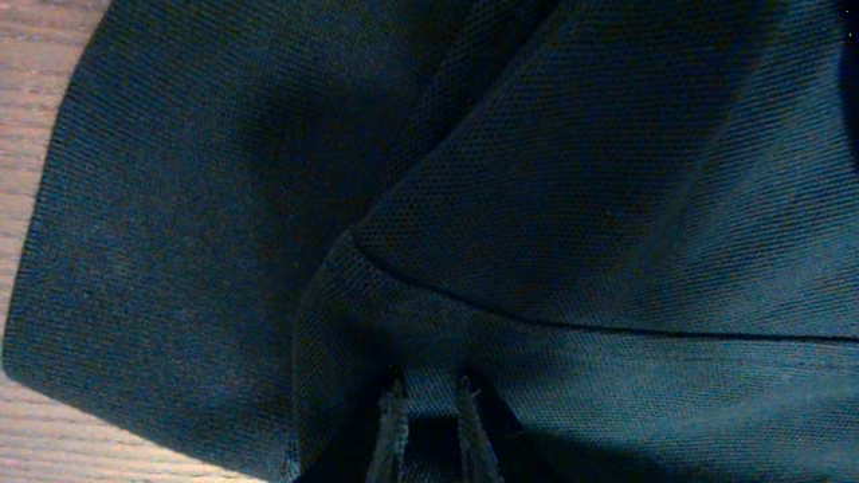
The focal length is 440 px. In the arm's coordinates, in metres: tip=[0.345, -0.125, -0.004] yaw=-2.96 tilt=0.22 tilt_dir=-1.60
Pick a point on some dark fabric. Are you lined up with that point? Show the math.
Dark fabric: pixel (520, 192)
Where the gripper would land: (427, 381)
Gap right in the image: about 0.018 m
Gap up in the image: about 0.044 m
Image right, in the arm's axes = (cos(yaw), sin(yaw)) = (cos(-2.96), sin(-2.96)) = (-0.984, -0.181)
Image up, in the arm's axes = (-sin(yaw), cos(yaw)) = (0.181, -0.984)
Move = gap right * image right + gap up * image up = 0.018 * (-0.984, -0.181) + 0.044 * (0.181, -0.984) = (-0.010, -0.047) m
Target = tip + move = (0.345, -0.125) + (-0.010, -0.047) = (0.335, -0.172) m
Distance to move = sqrt((-0.010)^2 + (-0.047)^2) = 0.048 m
Lined up (within 0.02 m)? 0.048 >= 0.02, so no
